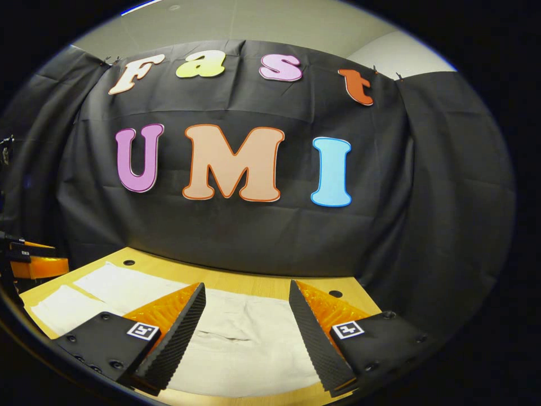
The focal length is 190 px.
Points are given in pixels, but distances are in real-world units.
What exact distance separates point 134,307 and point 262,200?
613mm

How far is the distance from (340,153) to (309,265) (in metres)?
0.531

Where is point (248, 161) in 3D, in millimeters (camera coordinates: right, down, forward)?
(-79, -172, 646)

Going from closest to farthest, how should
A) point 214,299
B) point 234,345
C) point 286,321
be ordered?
point 234,345
point 286,321
point 214,299

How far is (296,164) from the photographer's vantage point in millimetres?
673

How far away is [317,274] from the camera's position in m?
0.724

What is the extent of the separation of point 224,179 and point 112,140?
0.613m

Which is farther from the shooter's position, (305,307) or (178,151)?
(178,151)

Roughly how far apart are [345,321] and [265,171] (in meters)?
0.621

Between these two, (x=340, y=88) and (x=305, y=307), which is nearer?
(x=305, y=307)

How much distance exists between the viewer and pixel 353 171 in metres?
0.677

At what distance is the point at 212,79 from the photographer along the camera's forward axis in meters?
0.596

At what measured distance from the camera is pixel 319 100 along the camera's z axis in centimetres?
66.1

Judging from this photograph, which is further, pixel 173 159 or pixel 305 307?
pixel 173 159

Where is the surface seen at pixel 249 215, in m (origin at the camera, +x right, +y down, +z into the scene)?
(-0.077, 0.052, 0.679)

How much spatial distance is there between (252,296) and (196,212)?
414mm

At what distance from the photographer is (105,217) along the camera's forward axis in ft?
2.095

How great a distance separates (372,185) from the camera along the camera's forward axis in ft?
2.225

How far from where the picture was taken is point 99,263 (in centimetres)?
47.8

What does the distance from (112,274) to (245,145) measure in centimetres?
77.9

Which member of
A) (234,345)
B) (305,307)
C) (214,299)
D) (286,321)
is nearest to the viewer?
(305,307)

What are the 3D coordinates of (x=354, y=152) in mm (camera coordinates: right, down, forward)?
(357, -237, 677)

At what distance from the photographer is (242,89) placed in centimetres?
62.3
